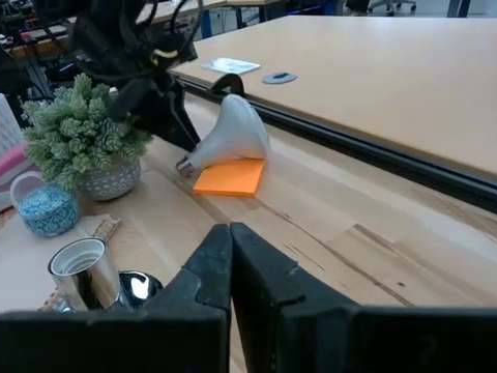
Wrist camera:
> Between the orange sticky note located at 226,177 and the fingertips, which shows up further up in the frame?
The orange sticky note located at 226,177
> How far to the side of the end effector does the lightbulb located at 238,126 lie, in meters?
Right by 0.034 meters
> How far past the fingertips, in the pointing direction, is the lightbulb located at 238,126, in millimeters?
About 310 millimeters
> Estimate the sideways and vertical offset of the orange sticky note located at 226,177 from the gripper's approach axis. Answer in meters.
Right by 0.020 meters, down by 0.086 meters
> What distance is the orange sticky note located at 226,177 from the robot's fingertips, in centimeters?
About 31.3 centimeters
